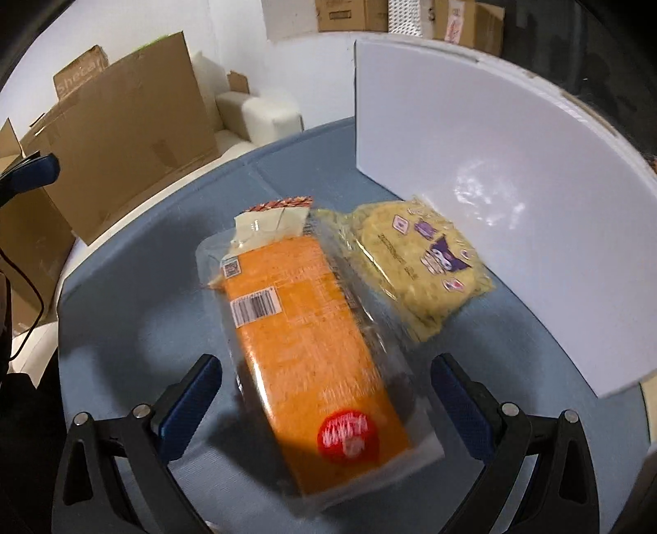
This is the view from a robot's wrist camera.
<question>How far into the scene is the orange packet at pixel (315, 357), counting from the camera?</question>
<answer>10.6cm.</answer>
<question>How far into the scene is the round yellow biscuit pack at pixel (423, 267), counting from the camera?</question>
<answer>12.3cm.</answer>
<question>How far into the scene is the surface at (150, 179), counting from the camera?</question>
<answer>61.3cm.</answer>
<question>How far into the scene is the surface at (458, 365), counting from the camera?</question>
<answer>8.9cm.</answer>
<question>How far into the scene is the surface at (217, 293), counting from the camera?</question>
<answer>15.5cm.</answer>
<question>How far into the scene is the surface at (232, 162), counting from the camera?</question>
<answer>24.4cm.</answer>
